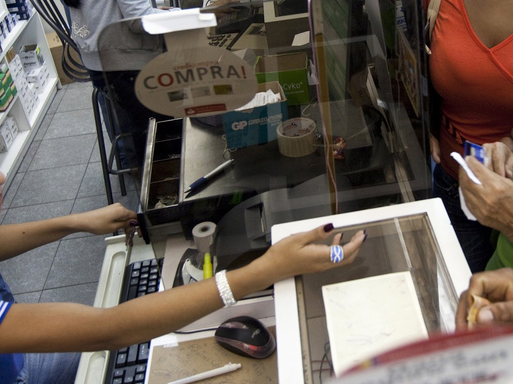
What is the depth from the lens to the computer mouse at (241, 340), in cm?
135.6
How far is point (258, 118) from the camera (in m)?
1.560
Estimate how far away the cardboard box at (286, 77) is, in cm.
153.4
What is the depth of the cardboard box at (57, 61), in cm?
475.8
